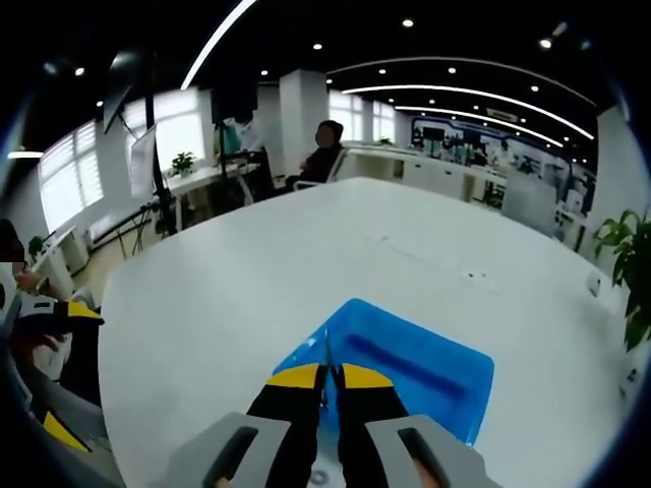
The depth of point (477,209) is 66 cm.
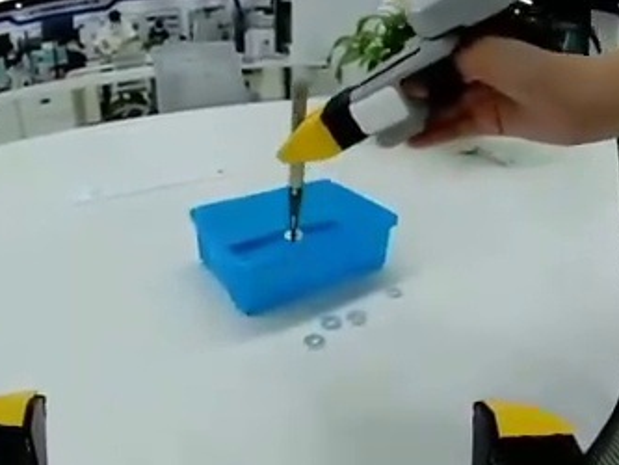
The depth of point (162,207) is 49 cm.
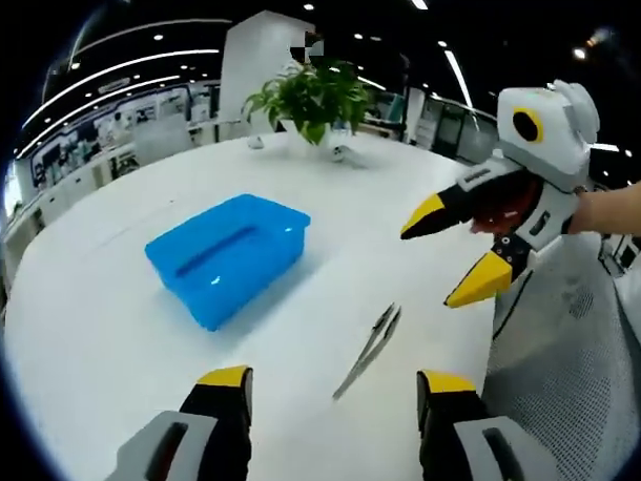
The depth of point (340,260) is 28 cm.
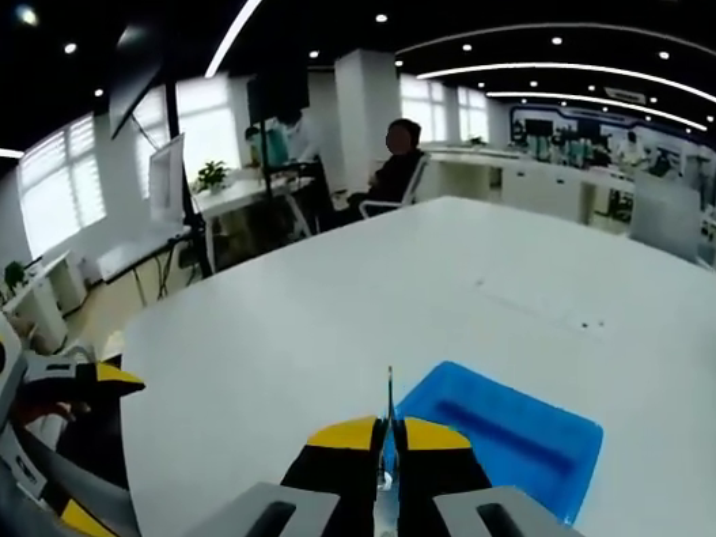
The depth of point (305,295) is 50 cm.
